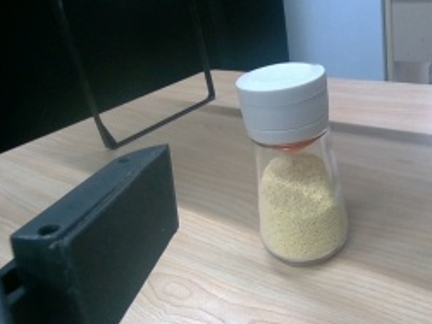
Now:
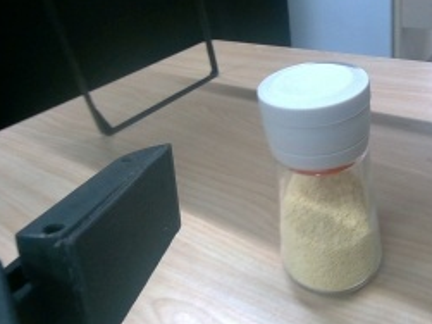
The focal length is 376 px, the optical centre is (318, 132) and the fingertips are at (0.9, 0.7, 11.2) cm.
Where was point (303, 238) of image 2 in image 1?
[276, 209]
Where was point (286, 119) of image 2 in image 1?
[257, 100]
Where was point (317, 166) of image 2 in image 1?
[283, 140]
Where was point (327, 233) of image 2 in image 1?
[297, 204]
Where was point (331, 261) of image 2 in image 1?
[300, 229]
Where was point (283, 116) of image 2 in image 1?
[255, 98]
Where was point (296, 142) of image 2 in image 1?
[266, 119]
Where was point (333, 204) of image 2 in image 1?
[302, 182]
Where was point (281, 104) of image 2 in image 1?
[253, 88]
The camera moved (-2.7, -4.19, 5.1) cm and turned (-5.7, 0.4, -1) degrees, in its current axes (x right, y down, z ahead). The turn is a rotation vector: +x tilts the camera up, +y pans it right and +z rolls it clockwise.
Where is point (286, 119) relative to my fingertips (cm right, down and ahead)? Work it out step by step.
Match in image 1: (257, 100)
Lens distortion: small
Without the rotation = (257, 100) rotated by (5.7, -0.4, 1) degrees = (254, 61)
Disparity in y = 61 - 119 = -58 px
Pixels from centre = 61 - 132 = -71 px
Depth = (focal length · move down - pixels from centre · move ahead) / disparity = (376 · (-4.19) - (-71) · 5.1) / (-58) = (-1575.44 - (-362.1)) / (-58) = -1213.34 / (-58) = 20.9 cm
Right of the camera = (x - centre x) · depth / focal length = (286 - 318) · 20.9 / 376 = -1.8 cm
Down from the camera = (y - centre y) · depth / focal length = (119 - 132) · 20.9 / 376 = -0.7 cm
Offset = (right, down, depth) - fingertips = (-1.8, -0.7, 20.9) - (0.9, 0.7, 11.2) = (-2.7, -1.4, 9.7) cm
Is that point where the fingertips would close? no
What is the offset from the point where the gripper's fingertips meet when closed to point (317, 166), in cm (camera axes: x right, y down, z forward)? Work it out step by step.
Match in image 1: (283, 140)
Lens distortion: small
Without the rotation = (283, 140) rotated by (5.7, -0.4, 1) degrees = (280, 102)
Disparity in y = 102 - 166 = -64 px
Pixels from centre = 102 - 132 = -30 px
Depth = (focal length · move down - pixels from centre · move ahead) / disparity = (376 · (-4.19) - (-30) · 5.1) / (-64) = (-1575.44 - (-153)) / (-64) = -1422.44 / (-64) = 22.2 cm
Right of the camera = (x - centre x) · depth / focal length = (317 - 318) · 22.2 / 376 = -0.1 cm
Down from the camera = (y - centre y) · depth / focal length = (166 - 132) · 22.2 / 376 = 2.0 cm
Offset = (right, down, depth) - fingertips = (-0.1, 2.0, 22.2) - (0.9, 0.7, 11.2) = (-1.0, 1.3, 11.0) cm
Is that point where the fingertips would close? no
